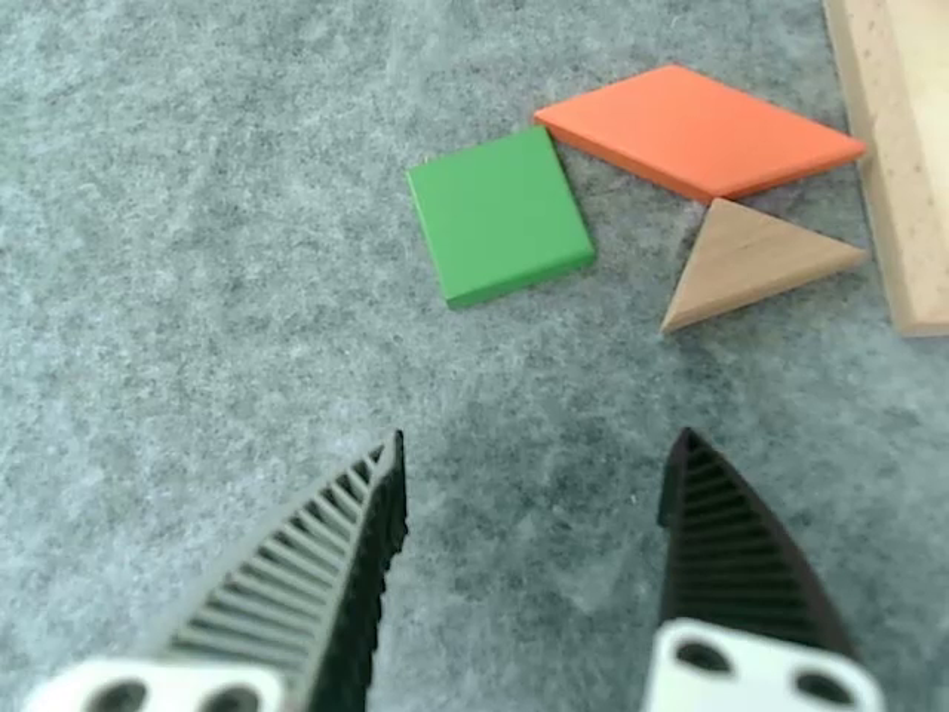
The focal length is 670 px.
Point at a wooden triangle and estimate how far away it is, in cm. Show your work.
Position in the image: (756, 258)
Edges: (732, 202), (766, 298)
Size in pixels = sqrt((766 - 732)^2 + (298 - 202)^2) = 102 px
True size: about 2.1 cm
Distance = focal length * true size / size in pixels = 670 * 2.1 / 102 = 13.8 cm
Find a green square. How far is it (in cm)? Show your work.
Position in the image: (500, 211)
Edges: (426, 240), (571, 193)
Size in pixels = sqrt((571 - 426)^2 + (240 - 193)^2) = 152 px
True size: about 3.2 cm
Distance = focal length * true size / size in pixels = 670 * 3.2 / 152 = 14.1 cm
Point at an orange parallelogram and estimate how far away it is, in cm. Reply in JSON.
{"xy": [696, 128], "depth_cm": 14.7}
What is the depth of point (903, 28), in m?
0.146
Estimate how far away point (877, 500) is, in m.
0.130
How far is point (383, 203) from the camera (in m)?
0.152
